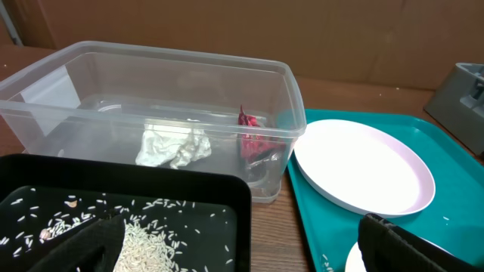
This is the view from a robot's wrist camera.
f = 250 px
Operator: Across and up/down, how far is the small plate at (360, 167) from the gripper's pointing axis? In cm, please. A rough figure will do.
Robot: 17 cm right and 12 cm down.
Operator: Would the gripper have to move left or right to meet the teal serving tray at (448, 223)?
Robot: Right.
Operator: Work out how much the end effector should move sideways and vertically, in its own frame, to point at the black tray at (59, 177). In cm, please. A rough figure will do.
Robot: 20 cm left and 9 cm down.
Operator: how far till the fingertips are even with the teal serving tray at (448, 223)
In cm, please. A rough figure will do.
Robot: 15 cm.
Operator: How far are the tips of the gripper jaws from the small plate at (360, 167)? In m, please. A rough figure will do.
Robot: 0.31 m.
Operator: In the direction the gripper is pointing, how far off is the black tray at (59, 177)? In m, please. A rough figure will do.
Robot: 0.15 m.
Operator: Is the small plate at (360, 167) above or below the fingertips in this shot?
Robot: Above.
